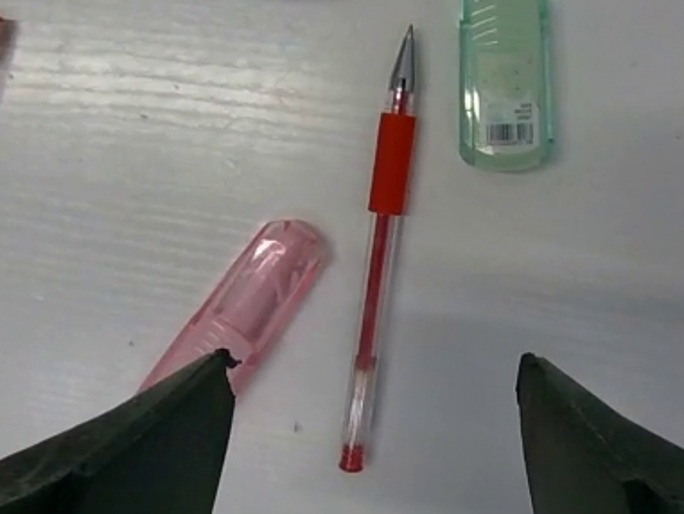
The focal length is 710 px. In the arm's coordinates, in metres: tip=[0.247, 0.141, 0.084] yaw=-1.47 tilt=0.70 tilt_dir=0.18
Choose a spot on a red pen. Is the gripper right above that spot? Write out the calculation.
Red pen: at (377, 270)
Where the gripper would land: (398, 304)
Offset right in the picture: about -0.007 m
Offset up in the picture: about 0.011 m
Picture right, in the arm's axes = (cos(yaw), sin(yaw)) = (cos(-1.47), sin(-1.47)) = (0.101, -0.995)
Picture up, in the arm's axes = (-sin(yaw), cos(yaw)) = (0.995, 0.101)
Move = offset right * picture right + offset up * picture up = -0.007 * (0.101, -0.995) + 0.011 * (0.995, 0.101) = (0.010, 0.008) m
Goal = tip + move = (0.247, 0.141) + (0.010, 0.008) = (0.257, 0.149) m
Length of the move = sqrt(0.010^2 + 0.008^2) = 0.013 m
Lined up (within 0.02 m)? 0.013 < 0.02, so yes
